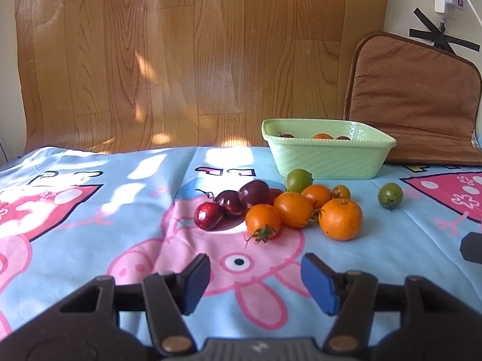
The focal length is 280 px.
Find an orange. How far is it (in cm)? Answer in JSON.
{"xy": [340, 218], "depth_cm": 21.8}
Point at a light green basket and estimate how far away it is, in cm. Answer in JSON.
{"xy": [359, 158], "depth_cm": 32.8}
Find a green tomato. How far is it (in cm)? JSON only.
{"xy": [390, 196], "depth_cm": 26.4}
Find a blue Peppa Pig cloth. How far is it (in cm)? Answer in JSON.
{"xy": [59, 218], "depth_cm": 24.8}
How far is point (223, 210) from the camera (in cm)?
24.7
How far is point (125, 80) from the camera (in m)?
0.459
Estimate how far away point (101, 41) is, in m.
0.413
